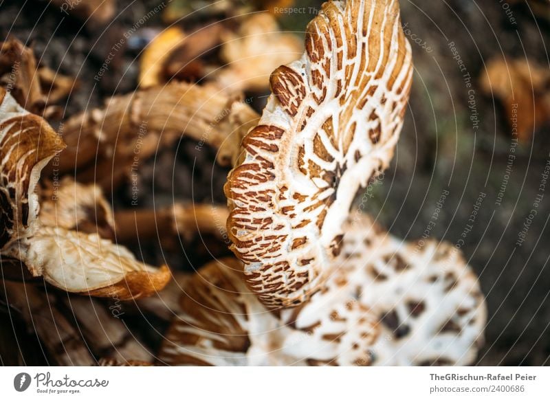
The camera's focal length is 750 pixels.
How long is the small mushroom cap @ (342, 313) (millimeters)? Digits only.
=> 80
